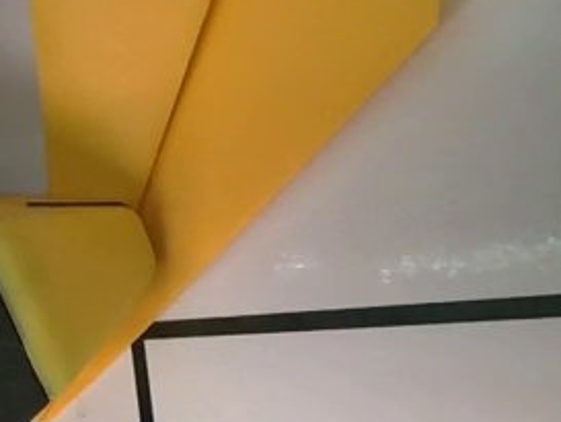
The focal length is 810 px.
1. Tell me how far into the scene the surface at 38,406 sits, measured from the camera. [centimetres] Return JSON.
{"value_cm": 14.5}
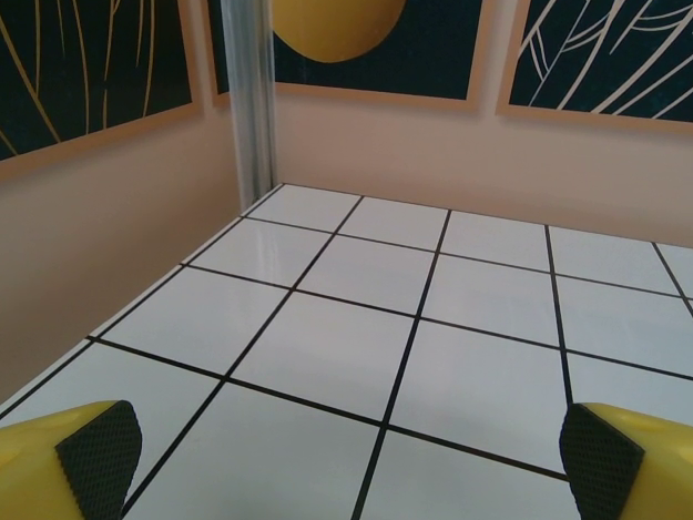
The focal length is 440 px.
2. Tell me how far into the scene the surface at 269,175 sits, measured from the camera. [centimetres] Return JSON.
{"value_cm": 54.0}
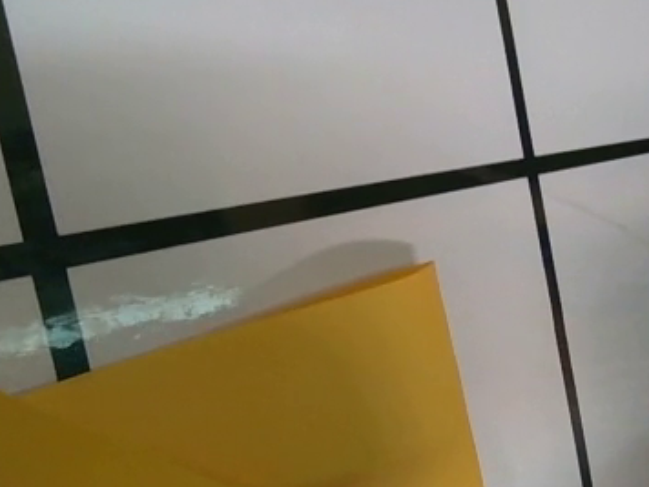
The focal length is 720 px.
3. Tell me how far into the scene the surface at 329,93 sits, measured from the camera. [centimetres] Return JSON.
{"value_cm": 11.8}
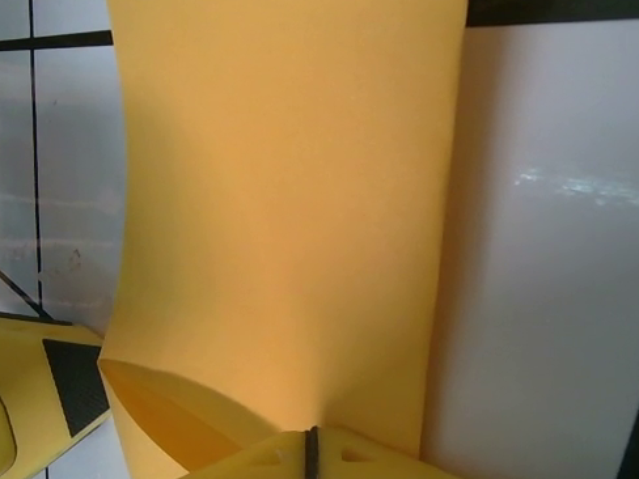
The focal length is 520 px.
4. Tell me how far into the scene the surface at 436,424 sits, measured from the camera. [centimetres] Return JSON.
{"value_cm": 7.8}
